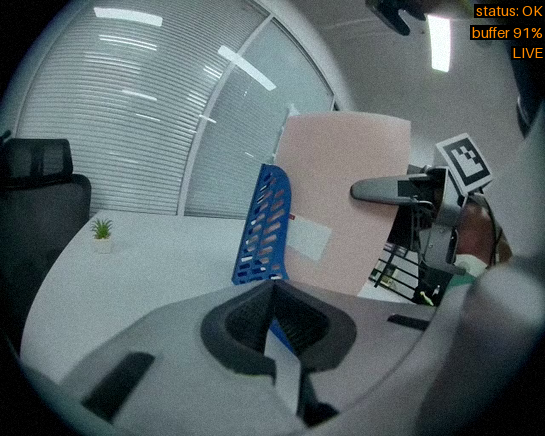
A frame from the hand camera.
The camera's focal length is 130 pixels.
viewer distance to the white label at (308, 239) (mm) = 198
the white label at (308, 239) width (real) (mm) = 67
